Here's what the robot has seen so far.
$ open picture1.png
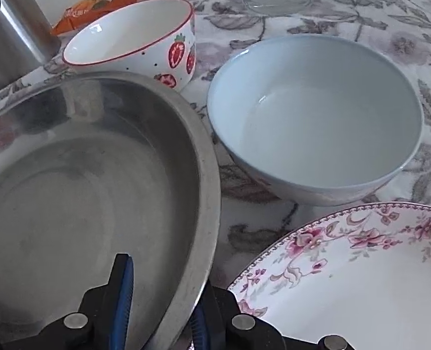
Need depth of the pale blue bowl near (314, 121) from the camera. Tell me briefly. Approximately 6.9 inches.
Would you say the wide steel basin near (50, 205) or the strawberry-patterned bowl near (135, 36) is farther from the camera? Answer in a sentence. It would be the strawberry-patterned bowl.
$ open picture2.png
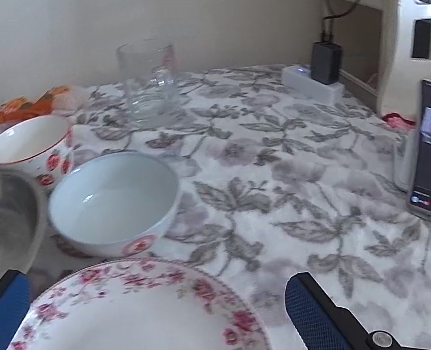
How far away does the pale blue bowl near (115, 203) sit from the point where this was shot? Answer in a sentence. The camera is 10.8 inches from the pale blue bowl near (115, 203).
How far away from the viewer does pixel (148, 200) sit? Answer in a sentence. I'd say 10.7 inches.
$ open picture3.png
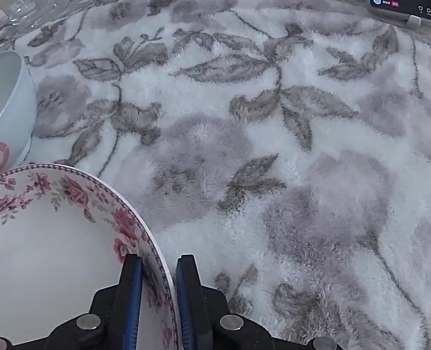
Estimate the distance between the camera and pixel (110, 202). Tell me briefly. Roughly 5.0 inches.
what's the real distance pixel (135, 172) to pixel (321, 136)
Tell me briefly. About 3.9 inches.
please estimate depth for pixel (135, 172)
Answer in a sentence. It's 6.3 inches away.
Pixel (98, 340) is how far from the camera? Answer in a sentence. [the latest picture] Pixel (98, 340) sits about 2.7 inches away.
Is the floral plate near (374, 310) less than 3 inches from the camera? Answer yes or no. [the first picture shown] no
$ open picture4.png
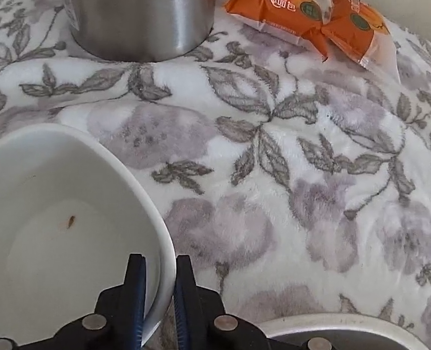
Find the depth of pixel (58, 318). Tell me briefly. Around 5.5 inches.
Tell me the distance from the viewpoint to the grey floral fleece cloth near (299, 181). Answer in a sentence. It's about 7.9 inches away.
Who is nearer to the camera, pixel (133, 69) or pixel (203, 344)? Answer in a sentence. Pixel (203, 344) is nearer.
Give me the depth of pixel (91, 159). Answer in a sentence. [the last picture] The camera is 4.9 inches from pixel (91, 159).
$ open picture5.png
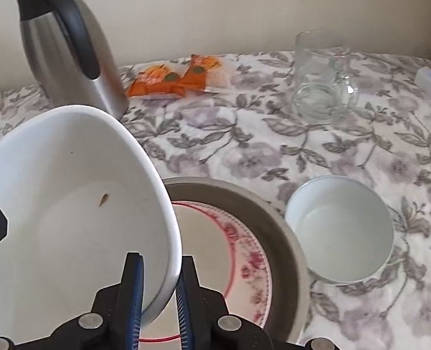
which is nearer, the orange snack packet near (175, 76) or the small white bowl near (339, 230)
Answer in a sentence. That's the small white bowl.
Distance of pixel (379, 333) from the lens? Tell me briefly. Looks like 9.5 inches.
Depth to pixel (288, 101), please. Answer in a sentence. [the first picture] It's 7.2 inches away.
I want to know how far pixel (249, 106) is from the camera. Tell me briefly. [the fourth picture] Maybe 8.2 inches.
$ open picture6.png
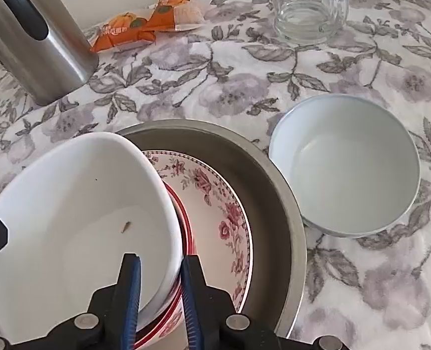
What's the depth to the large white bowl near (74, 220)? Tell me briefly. Around 6.2 inches.
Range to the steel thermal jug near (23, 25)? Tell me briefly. Approximately 10.3 inches.
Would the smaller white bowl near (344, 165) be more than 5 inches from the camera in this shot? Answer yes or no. yes
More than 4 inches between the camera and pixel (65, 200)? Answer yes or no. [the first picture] yes
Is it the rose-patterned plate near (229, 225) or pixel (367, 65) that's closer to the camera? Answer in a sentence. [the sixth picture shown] Pretty sure it's the rose-patterned plate near (229, 225).
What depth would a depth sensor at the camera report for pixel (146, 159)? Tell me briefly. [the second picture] Looks like 11.1 inches.
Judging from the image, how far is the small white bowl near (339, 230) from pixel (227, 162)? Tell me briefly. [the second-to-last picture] Best guess: 6.6 inches.
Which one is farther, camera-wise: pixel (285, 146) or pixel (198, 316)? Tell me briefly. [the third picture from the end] Pixel (285, 146), by depth.
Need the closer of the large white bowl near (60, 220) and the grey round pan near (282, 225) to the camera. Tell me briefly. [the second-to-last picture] Going with the large white bowl.
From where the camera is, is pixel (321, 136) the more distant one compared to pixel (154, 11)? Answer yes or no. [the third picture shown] no
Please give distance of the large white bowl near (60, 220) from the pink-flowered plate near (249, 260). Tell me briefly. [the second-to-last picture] Roughly 6.5 inches.
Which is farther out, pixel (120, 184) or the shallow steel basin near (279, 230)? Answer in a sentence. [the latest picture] It would be the shallow steel basin near (279, 230).
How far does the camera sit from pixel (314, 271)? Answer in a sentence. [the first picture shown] It's roughly 5.3 inches from the lens.
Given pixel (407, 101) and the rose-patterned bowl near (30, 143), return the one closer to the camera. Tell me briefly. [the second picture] The rose-patterned bowl near (30, 143).
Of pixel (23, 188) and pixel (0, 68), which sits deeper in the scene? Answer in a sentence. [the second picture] I'd go with pixel (0, 68).
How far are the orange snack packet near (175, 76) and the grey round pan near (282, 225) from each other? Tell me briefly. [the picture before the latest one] Roughly 12.7 inches.
